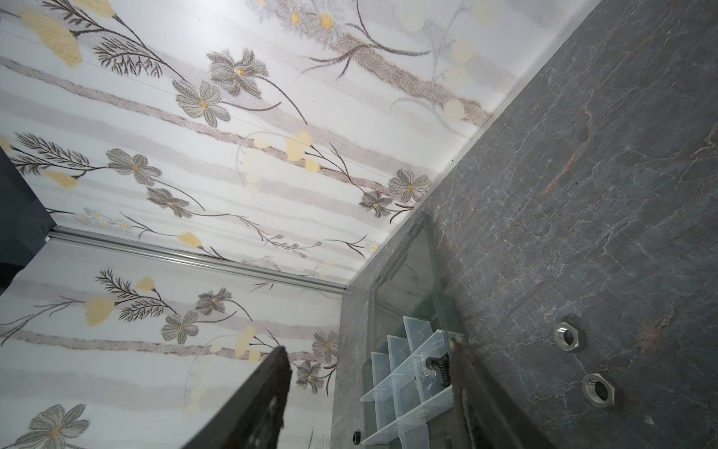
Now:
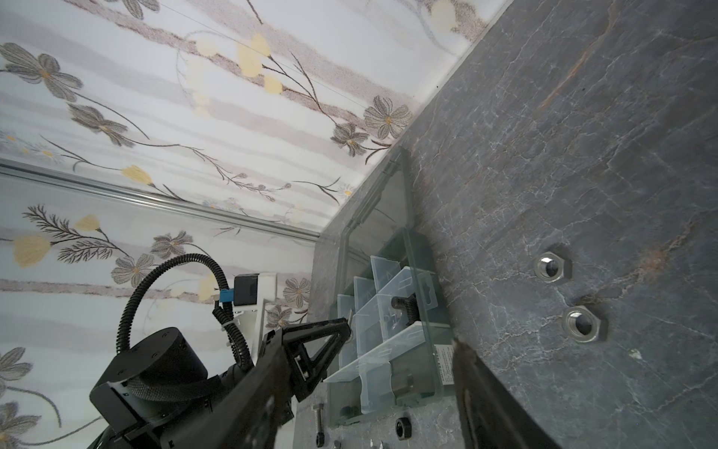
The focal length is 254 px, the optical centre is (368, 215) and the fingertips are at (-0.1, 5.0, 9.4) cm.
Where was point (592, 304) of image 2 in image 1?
[607, 371]
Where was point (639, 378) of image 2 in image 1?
[655, 443]
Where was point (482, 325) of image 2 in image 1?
[513, 387]
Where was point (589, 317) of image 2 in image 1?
[604, 384]
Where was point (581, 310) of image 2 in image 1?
[597, 377]
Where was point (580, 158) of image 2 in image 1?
[581, 241]
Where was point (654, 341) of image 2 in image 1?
[662, 408]
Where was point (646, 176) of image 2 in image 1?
[635, 262]
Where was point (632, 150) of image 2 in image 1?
[621, 239]
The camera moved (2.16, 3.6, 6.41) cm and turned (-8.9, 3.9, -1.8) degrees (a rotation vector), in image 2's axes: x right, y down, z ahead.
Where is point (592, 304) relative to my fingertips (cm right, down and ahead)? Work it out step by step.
Same point in image 1: (607, 371)
Lens distortion: small
Corrected for the turn = (607, 371) rotated by (8.9, -3.9, 1.8) degrees = (557, 320)
Parallax in x = 557 - 592 = -35 px
Pixels from centre = 557 - 368 = 189 px
Depth = (focal length * move right - pixels from centre * move ahead) / parallax = (254 * 2.16 - 189 * 6.41) / (-35) = (548.64 - 1211.49) / (-35) = -662.85 / (-35) = 18.9 cm
Right of the camera ~ 16.7 cm
Down from the camera ~ 6.2 cm
From the fingertips = (right, down, depth) - fingertips = (16.7, 6.2, 18.9) - (-0.1, 5.0, 9.4) = (16.8, 1.2, 9.5) cm
Between the fingers? no
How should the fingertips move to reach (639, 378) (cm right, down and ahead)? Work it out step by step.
Same point in image 1: (655, 443)
Lens distortion: small
Corrected for the turn = (655, 443) rotated by (8.9, -3.9, 1.8) degrees = (585, 376)
Parallax in x = 585 - 639 = -54 px
Pixels from centre = 585 - 368 = 217 px
Depth = (focal length * move right - pixels from centre * move ahead) / parallax = (254 * 2.16 - 217 * 6.41) / (-54) = (548.64 - 1390.97) / (-54) = -842.33 / (-54) = 15.6 cm
Right of the camera ~ 16.7 cm
Down from the camera ~ 9.5 cm
From the fingertips = (right, down, depth) - fingertips = (16.7, 9.5, 15.6) - (-0.1, 5.0, 9.4) = (16.8, 4.5, 6.2) cm
Between the fingers? no
